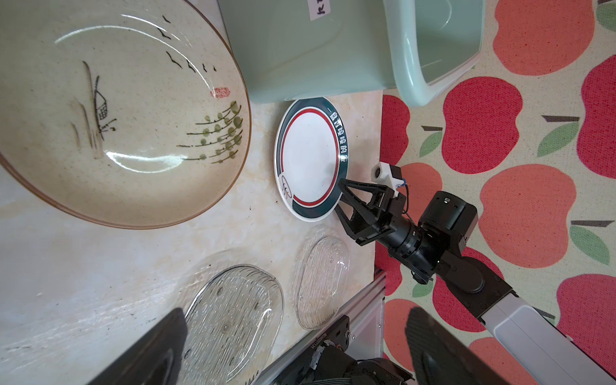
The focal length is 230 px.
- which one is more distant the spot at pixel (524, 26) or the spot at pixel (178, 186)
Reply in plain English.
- The spot at pixel (524, 26) sits farther back.
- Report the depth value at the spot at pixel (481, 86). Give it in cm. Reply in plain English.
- 49.1cm or so.
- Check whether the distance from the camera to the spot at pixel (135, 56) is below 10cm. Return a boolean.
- false
